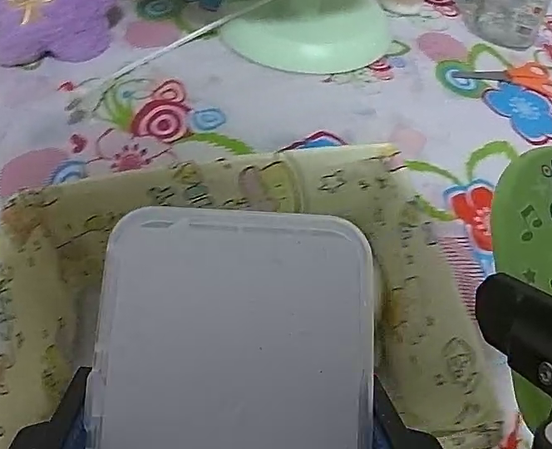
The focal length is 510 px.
Which is further into the scene, pixel (169, 448) or pixel (423, 269)? Answer in a sentence. In this photo, of pixel (169, 448) and pixel (423, 269), the more distant one is pixel (423, 269).
Which is further into the scene, pixel (84, 249) or pixel (224, 76)? Answer in a sentence. In this photo, of pixel (84, 249) and pixel (224, 76), the more distant one is pixel (224, 76).
Which is further into the scene, pixel (296, 184) or pixel (311, 280)? Answer in a sentence. In this photo, of pixel (296, 184) and pixel (311, 280), the more distant one is pixel (296, 184).
How far off is pixel (423, 269) from pixel (311, 280)? Answer in a sentence. Between pixel (311, 280) and pixel (423, 269), the distance is 14 cm.
Less than 10 cm from the camera: is that where pixel (411, 355) is? no
